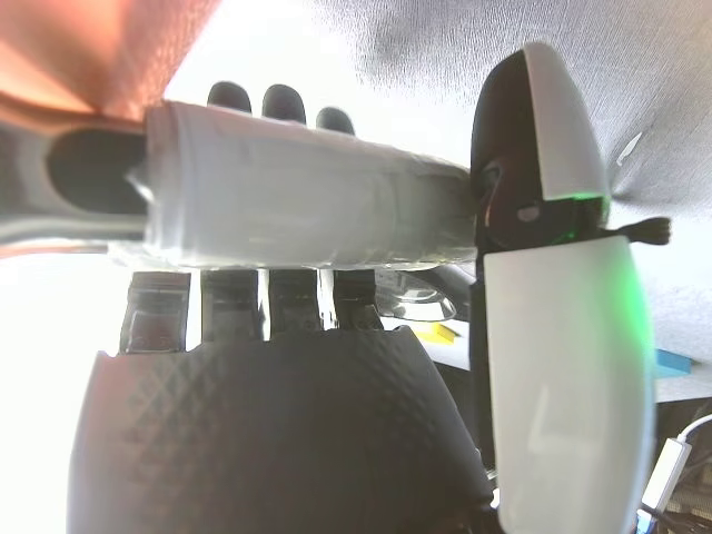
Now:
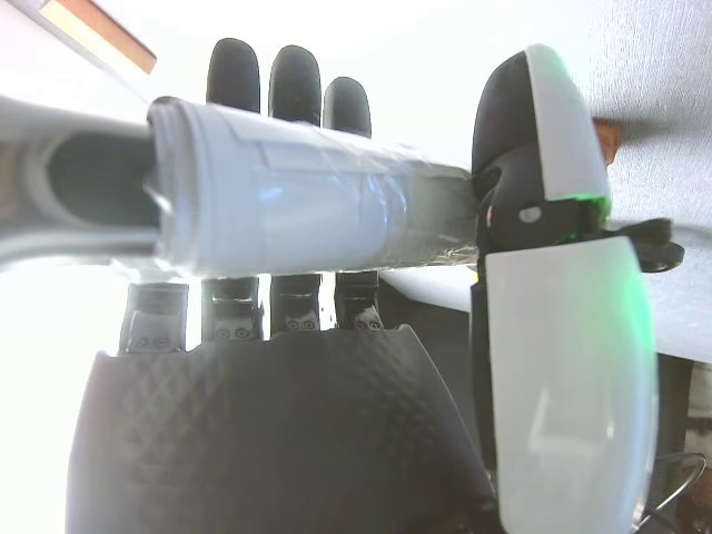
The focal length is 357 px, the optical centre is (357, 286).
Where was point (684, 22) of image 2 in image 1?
[650, 250]
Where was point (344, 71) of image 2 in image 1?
hidden
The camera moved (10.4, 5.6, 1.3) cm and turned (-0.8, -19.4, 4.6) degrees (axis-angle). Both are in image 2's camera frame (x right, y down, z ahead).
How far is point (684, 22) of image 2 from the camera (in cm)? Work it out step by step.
Match in image 1: (650, 250)
Lens distortion: too large to triangulate
Depth: about 11.7 cm
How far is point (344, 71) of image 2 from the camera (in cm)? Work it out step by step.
Match in image 1: hidden, so can't triangulate
Depth: about 20.2 cm
